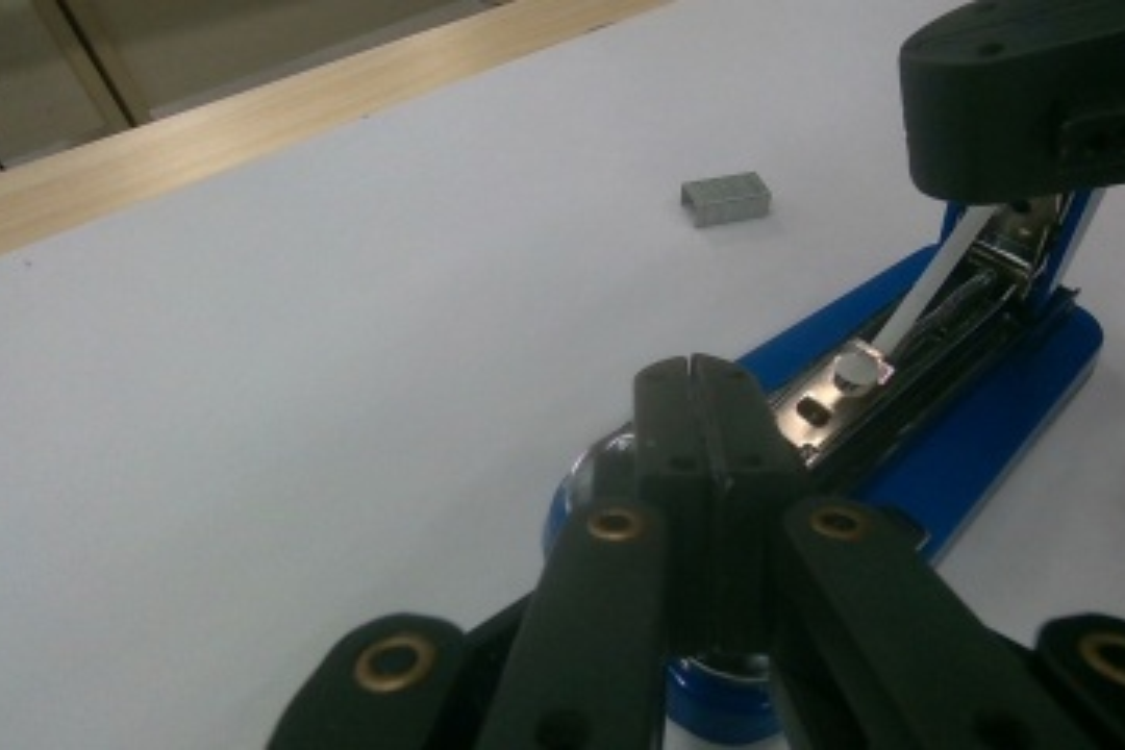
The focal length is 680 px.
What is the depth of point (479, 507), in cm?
13.8
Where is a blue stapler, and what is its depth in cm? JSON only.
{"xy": [960, 389], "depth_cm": 13.4}
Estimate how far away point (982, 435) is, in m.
0.136
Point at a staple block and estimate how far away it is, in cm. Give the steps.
Location: (726, 198)
Edges: (686, 206), (769, 192)
Apparent span = √((769 - 686)² + (206 - 192)²) = 84 px
Real span ≈ 2.6 cm
Depth = focal length · real span / apparent span = 680 · 2.6 / 84 = 21.0 cm
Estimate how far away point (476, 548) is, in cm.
13.2
